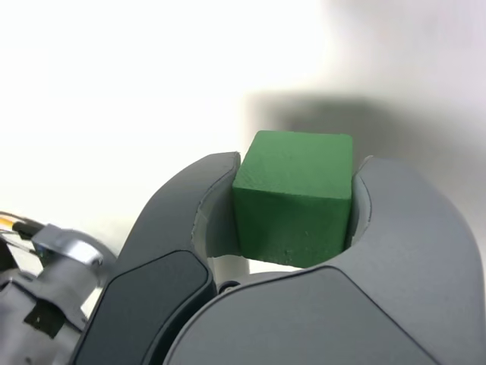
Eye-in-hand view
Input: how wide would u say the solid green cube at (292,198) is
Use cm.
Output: I'd say 3.9 centimeters.
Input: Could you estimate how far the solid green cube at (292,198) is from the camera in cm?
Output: 9.6 centimeters.
